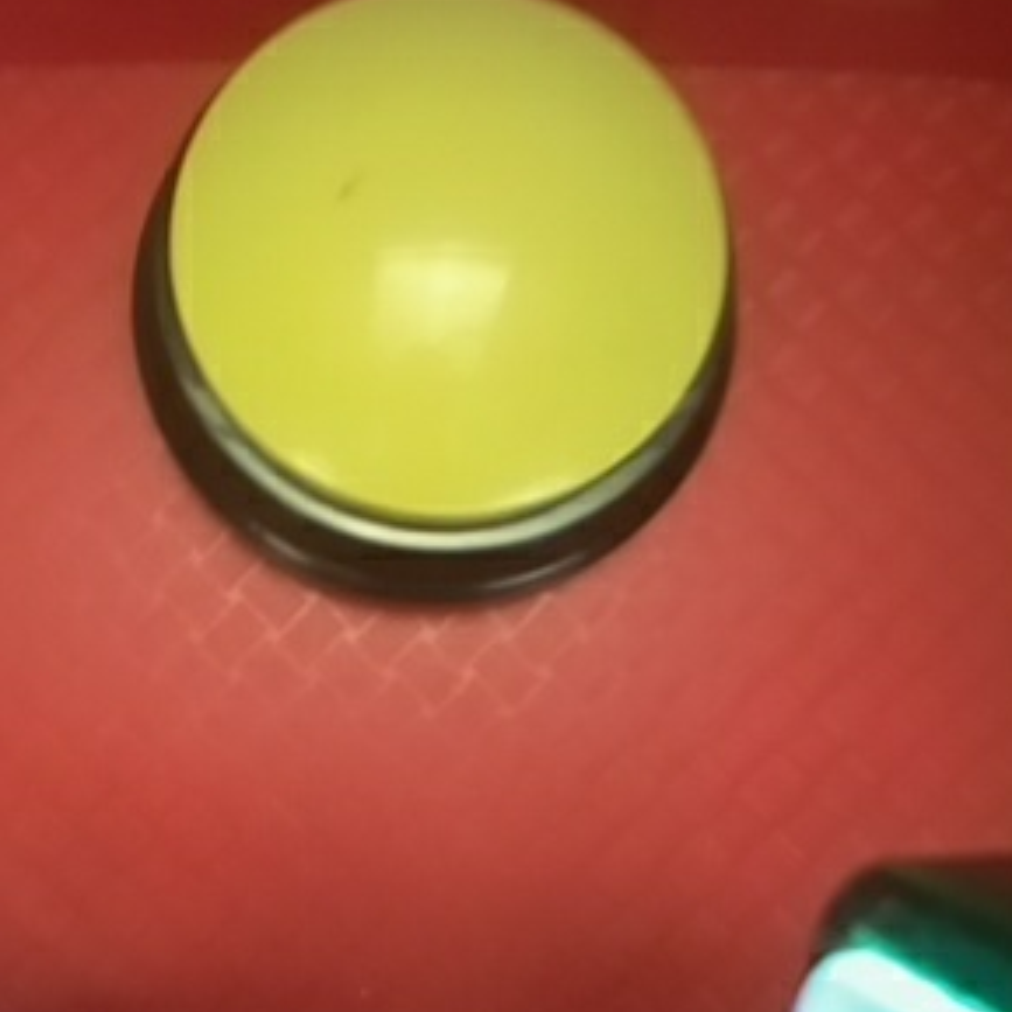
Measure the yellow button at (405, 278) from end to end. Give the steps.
Real size ≈ 7.1 cm
Edge pixels: (218, 404), (676, 99)
Size in the image = sqrt((676 - 218)^2 + (404 - 99)^2) = 550 px
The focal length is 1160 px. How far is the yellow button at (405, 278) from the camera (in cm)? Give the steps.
Distance from the camera = focal length * real size / size in the image = 1160 * 7.1 / 550 = 15.0 cm
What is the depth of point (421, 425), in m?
0.14
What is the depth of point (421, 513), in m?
0.14
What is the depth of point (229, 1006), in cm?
17.2
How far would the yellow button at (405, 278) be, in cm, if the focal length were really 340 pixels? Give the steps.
Distance from the camera = focal length * real size / size in the image = 340 * 7.1 / 550 = 4.4 cm
